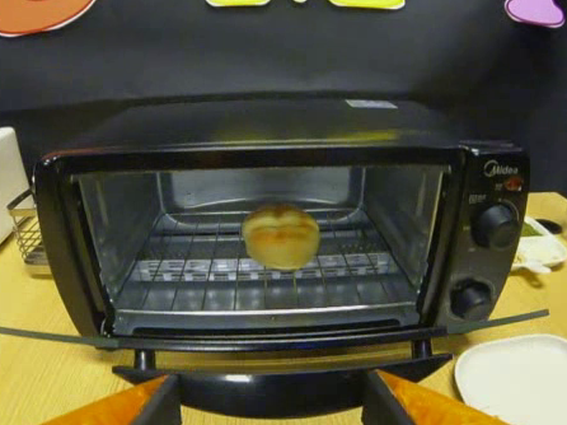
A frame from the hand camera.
Tell me the x, y and z of the bun as seen from the camera, in centimetres, with x right, y down, z forward.
-0.2, 2.2, 32.2
